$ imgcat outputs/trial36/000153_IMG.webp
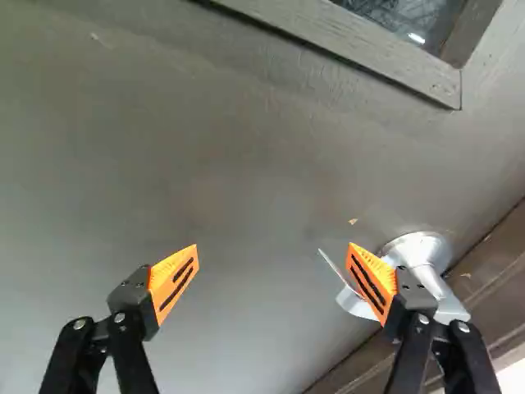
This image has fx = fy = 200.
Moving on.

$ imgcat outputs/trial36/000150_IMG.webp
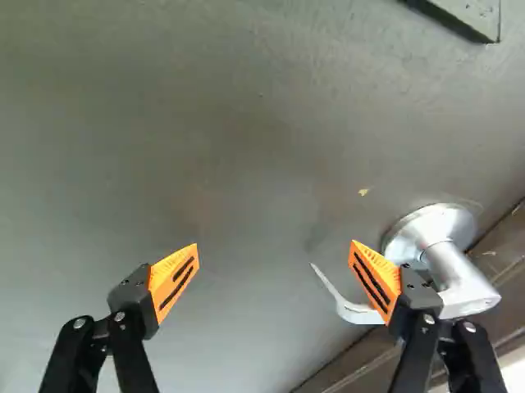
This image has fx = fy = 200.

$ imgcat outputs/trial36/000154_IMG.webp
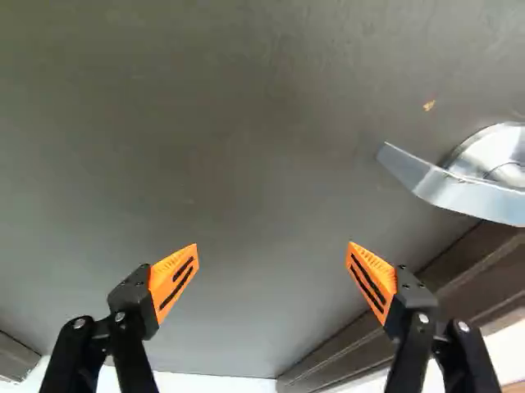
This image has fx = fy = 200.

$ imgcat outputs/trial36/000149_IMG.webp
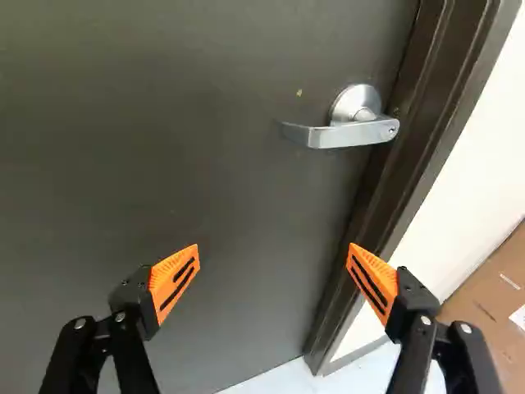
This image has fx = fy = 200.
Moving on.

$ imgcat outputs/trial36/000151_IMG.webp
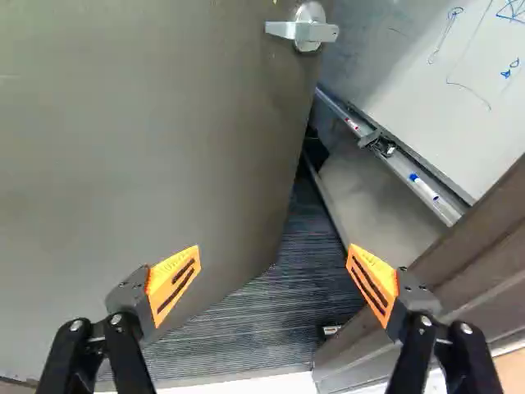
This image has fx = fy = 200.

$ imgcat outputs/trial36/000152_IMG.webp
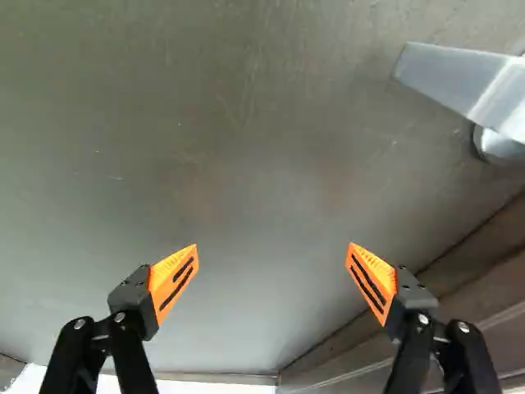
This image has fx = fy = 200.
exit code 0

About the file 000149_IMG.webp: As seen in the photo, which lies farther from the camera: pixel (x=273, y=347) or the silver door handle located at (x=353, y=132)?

Comparing the silver door handle located at (x=353, y=132) and pixel (x=273, y=347), the more distant object is pixel (x=273, y=347).

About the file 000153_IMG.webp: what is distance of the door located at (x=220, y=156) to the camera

Judging by eye, the door located at (x=220, y=156) is 6.1 inches from the camera.

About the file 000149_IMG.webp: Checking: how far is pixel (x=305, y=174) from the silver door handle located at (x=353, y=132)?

The direct distance between pixel (x=305, y=174) and the silver door handle located at (x=353, y=132) works out to 4.2 inches.

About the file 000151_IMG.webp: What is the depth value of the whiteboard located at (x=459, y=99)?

The estimated depth of the whiteboard located at (x=459, y=99) from the camera is 22.8 inches.

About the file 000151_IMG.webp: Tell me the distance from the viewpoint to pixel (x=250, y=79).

The range from the camera to pixel (x=250, y=79) is 15.9 inches.

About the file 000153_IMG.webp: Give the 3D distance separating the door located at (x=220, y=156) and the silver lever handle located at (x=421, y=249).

The distance separating the door located at (x=220, y=156) and the silver lever handle located at (x=421, y=249) is roughly 8.7 inches.

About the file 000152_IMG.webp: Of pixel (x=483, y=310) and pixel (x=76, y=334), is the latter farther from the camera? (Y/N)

N.

